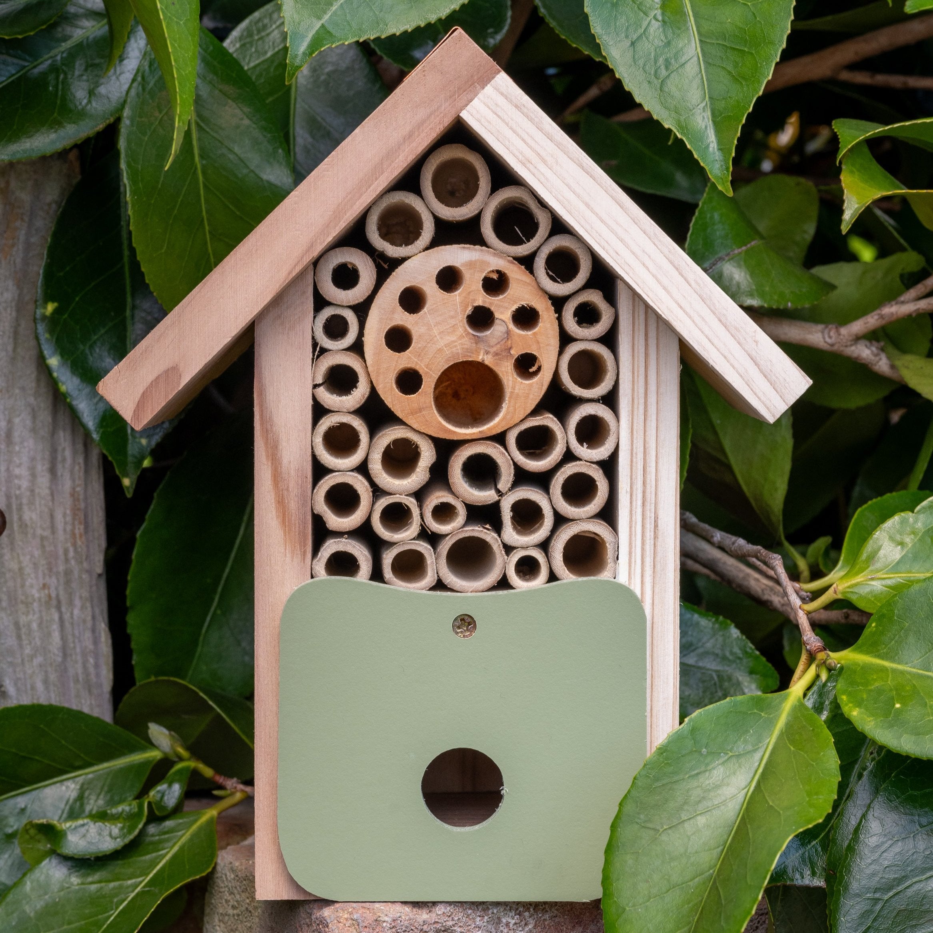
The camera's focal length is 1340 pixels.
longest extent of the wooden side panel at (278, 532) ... 0.15 meters
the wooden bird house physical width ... 0.16 meters
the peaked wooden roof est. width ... 0.14 meters
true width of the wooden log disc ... 0.05 meters
